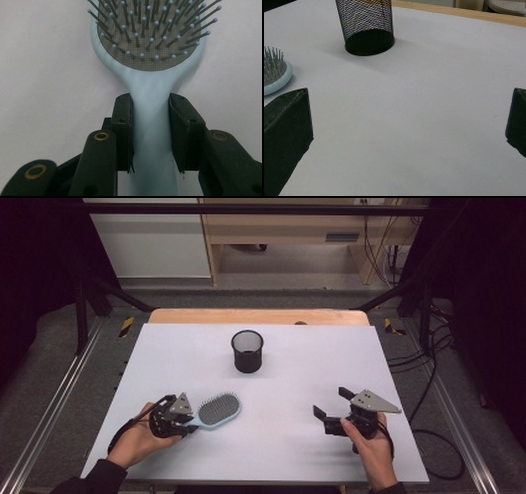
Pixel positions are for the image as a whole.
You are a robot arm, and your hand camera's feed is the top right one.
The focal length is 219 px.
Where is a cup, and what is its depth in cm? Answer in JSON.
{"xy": [366, 13], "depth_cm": 29.2}
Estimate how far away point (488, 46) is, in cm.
31.5
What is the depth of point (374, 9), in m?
0.292
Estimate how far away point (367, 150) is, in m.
0.195
